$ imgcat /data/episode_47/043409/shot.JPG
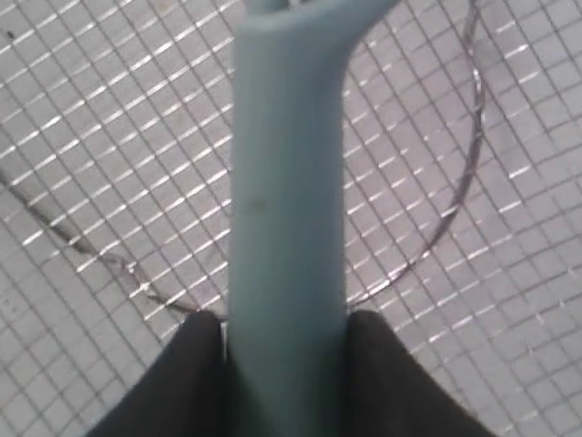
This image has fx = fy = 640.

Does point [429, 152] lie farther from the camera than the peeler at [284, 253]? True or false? True.
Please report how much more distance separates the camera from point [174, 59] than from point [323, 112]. 2.1 in.
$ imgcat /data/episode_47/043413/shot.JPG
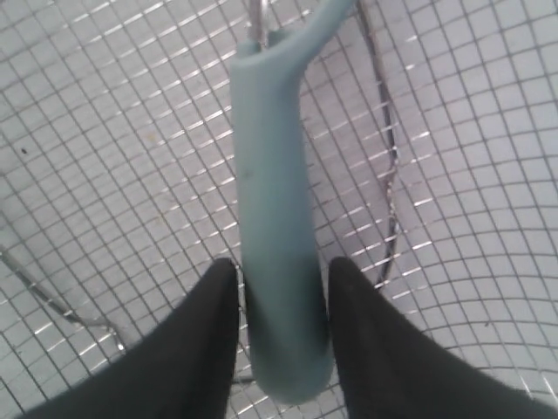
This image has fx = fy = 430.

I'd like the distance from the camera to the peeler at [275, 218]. 4.0 in.
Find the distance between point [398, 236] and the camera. 5.4 in.
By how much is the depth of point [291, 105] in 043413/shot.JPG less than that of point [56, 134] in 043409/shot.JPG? 2.1 in.
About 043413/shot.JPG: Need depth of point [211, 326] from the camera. 3.4 in.
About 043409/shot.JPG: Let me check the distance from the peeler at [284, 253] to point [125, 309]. 3.1 in.
